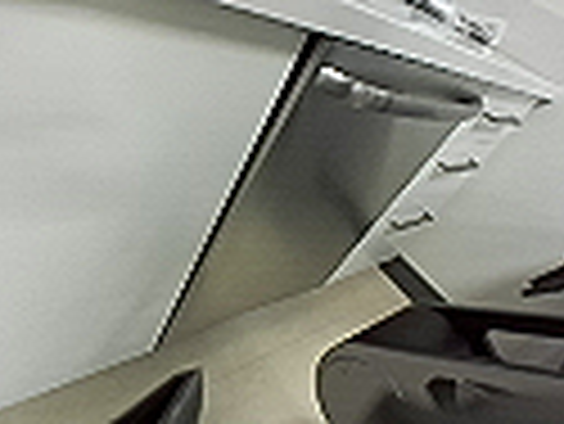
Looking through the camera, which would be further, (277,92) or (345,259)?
(345,259)

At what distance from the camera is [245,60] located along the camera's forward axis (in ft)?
1.539

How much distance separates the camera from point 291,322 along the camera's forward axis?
50.73 inches

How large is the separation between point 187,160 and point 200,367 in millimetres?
680

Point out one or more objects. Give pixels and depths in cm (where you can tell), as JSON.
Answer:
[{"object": "dishwasher", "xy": [331, 196]}, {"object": "horizontal bar handle", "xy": [399, 106], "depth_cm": 62.7}]

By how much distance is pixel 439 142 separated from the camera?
1006 millimetres

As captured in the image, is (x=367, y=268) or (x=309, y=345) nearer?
(x=309, y=345)

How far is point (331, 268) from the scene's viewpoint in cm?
127.2

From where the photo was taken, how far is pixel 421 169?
107.1 centimetres

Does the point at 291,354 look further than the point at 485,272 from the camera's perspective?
No

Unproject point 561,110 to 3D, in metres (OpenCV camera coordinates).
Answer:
(0.824, -0.301, 1.267)

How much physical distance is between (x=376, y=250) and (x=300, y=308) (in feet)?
1.120

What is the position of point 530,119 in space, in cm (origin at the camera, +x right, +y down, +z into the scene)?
(76.5, -28.7, 131.9)

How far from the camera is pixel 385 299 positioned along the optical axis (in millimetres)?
1602

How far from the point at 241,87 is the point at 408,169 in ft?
2.071

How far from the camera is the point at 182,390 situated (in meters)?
0.106

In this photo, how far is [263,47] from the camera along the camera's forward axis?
0.471 metres

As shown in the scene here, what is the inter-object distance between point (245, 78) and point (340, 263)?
0.894m
